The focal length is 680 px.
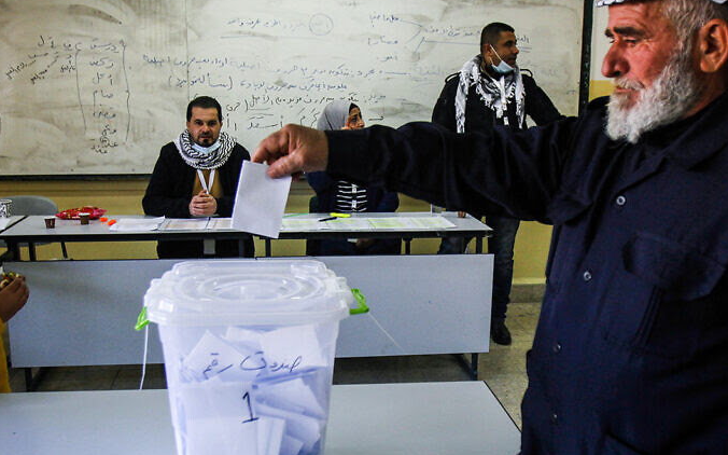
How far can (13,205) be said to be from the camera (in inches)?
154

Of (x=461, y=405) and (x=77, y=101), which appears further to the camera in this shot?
(x=77, y=101)

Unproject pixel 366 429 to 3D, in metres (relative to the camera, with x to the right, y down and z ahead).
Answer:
(0.01, 0.38, 1.28)

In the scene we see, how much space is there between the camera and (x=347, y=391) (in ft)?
4.76

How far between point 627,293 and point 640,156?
0.75 feet

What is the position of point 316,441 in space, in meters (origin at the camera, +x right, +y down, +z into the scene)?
(-0.07, 0.31, 0.98)

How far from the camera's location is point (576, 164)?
3.78 feet

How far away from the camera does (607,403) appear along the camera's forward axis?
3.18ft

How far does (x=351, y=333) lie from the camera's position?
335 cm

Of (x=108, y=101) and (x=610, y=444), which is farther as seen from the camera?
(x=108, y=101)

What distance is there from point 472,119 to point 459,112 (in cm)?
9

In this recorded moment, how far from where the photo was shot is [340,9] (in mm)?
4568

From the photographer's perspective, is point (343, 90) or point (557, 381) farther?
point (343, 90)

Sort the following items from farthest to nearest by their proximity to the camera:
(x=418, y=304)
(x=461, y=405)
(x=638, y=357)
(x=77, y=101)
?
(x=77, y=101) → (x=418, y=304) → (x=461, y=405) → (x=638, y=357)

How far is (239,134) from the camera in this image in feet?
15.2

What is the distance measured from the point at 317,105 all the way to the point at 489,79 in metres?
1.22

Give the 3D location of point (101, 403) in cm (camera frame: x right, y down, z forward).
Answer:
(-54, 36, 141)

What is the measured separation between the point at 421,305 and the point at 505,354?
30.0 inches

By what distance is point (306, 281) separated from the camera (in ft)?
3.43

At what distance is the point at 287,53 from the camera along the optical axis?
181 inches

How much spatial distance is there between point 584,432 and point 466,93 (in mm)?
3266

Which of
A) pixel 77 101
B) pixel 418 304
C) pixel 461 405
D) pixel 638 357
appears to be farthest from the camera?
pixel 77 101

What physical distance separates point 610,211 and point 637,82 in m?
0.21
